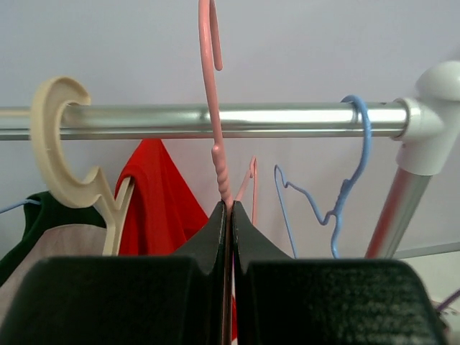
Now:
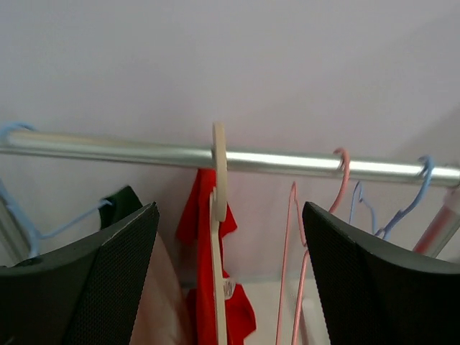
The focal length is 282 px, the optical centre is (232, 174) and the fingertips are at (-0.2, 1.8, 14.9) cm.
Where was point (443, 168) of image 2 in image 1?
[381, 108]
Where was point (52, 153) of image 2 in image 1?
out of view
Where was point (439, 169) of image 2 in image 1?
[377, 111]
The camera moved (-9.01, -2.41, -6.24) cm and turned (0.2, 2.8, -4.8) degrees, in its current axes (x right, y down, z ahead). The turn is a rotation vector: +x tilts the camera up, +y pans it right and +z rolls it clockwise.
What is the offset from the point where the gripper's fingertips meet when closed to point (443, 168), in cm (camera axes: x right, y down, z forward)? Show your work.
In image 1: (381, 108)
Lens distortion: small
With the camera's turn undone = (381, 108) rotated by (-0.2, -2.8, 4.8) degrees = (368, 122)
Shift in x = 368 - 443 = -75 px
Pixels from centre = 368 - 232 = 136 px
Depth = (focal length · move right - pixels from centre · move ahead) / shift = (282 · (-9.01) - 136 · (-6.24)) / (-75) = (-2540.82 - (-848.64)) / (-75) = -1692.18 / (-75) = 22.6 cm
Right of the camera ≈ 17.2 cm
Down from the camera ≈ -0.5 cm
Offset = (right, down, depth) - fingertips = (17.2, -0.5, 22.6) - (-0.2, 1.8, 14.9) = (17.4, -2.3, 7.7) cm
Between the fingers? no
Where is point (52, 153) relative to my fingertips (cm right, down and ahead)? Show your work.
In image 1: out of view, so can't triangulate
Depth ≈ 20.5 cm
Right of the camera = (x - centre x) · depth / focal length = (52 - 232) · 20.5 / 282 = -13.1 cm
Down from the camera = (y - centre y) · depth / focal length = (153 - 174) · 20.5 / 282 = -1.5 cm
Offset = (right, down, depth) - fingertips = (-13.1, -1.5, 20.5) - (-0.2, 1.8, 14.9) = (-12.9, -3.3, 5.6) cm
Between the fingers? no
